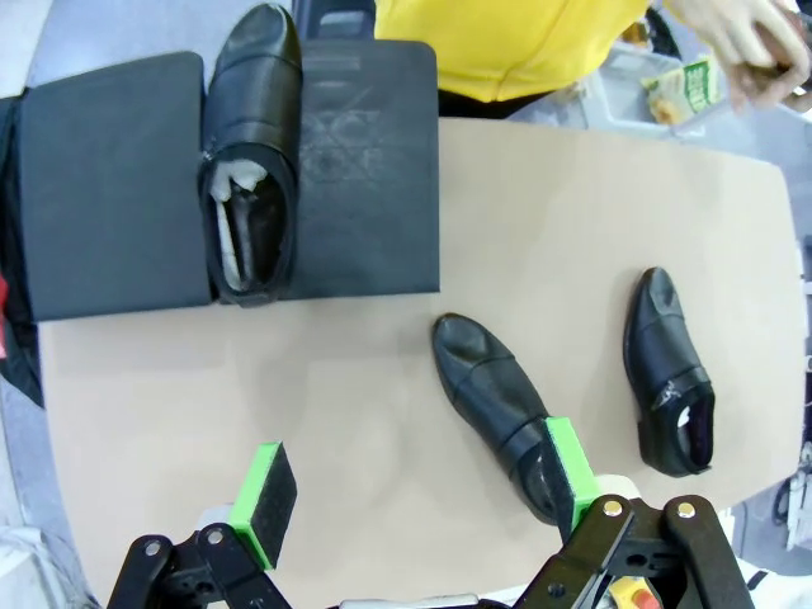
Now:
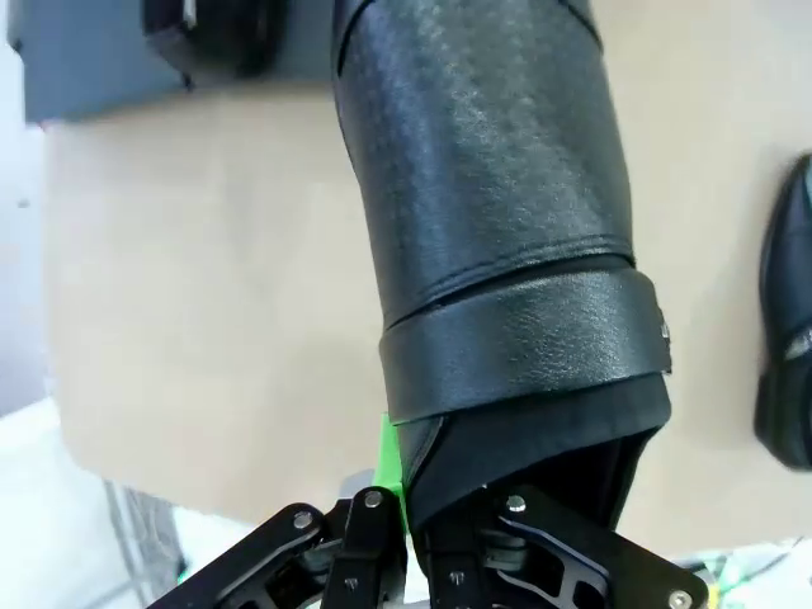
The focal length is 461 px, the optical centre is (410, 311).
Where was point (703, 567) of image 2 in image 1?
hidden
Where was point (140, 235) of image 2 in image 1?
[165, 415]
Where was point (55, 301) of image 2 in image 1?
[78, 476]
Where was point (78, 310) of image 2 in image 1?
[107, 482]
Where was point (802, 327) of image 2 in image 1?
[660, 389]
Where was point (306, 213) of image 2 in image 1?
[311, 386]
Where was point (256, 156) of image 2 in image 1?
[264, 346]
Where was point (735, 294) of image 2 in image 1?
[609, 377]
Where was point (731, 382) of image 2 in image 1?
[618, 433]
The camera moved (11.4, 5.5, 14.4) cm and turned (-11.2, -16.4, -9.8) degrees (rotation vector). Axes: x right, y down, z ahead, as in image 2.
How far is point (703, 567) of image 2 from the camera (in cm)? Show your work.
In image 1: hidden, so can't triangulate
Depth: about 50.5 cm
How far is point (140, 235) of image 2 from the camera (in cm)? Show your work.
In image 1: (165, 415)
Lens distortion: too large to triangulate
Depth: about 37.7 cm
